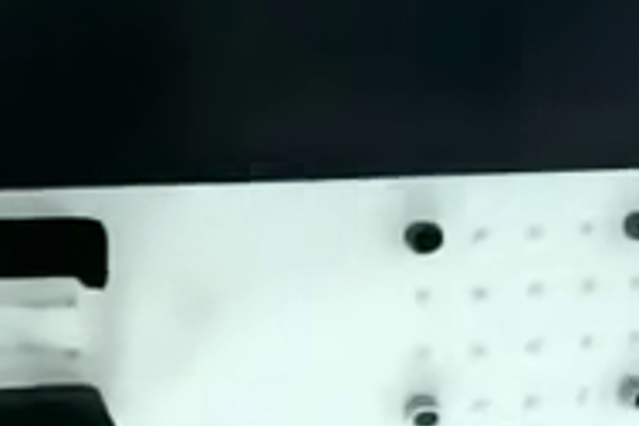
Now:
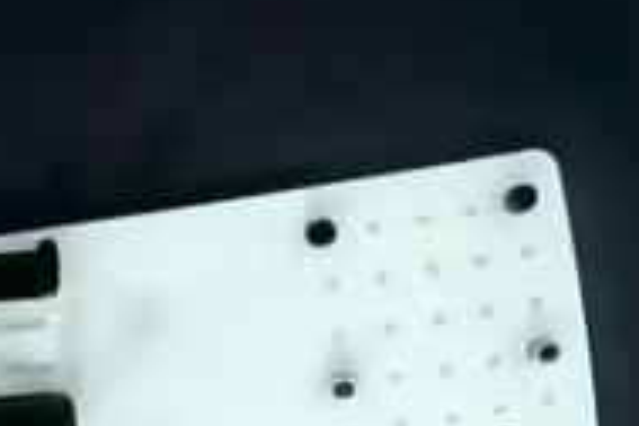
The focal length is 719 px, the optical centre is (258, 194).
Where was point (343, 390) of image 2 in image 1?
[426, 419]
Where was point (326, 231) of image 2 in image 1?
[430, 236]
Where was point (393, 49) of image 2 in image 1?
[521, 25]
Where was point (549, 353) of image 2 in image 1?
out of view
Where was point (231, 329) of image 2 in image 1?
[302, 334]
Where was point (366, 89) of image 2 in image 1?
[486, 68]
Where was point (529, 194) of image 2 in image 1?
out of view
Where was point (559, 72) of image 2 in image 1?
out of view
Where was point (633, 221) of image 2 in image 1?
out of view
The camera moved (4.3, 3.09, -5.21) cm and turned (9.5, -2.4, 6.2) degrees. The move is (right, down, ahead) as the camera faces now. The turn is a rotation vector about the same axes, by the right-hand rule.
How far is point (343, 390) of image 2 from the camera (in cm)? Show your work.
Same point in image 1: (426, 419)
Lens distortion: too large to triangulate
Depth by eye ≈ 26.2 cm
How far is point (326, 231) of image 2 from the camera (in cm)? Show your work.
Same point in image 1: (430, 236)
Lens distortion: small
Corrected for the turn = (430, 236) rotated by (-9.5, 2.4, -6.2) degrees = (477, 337)
Disparity in x = 477 - 326 = 151 px
Pixels from centre = 477 - 258 = 219 px
Depth = (focal length * move right - pixels from centre * move ahead) / disparity = (719 * 4.3 - 219 * (-5.21)) / 151 = (3091.7 - (-1140.99)) / 151 = 4232.69 / 151 = 28.0 cm
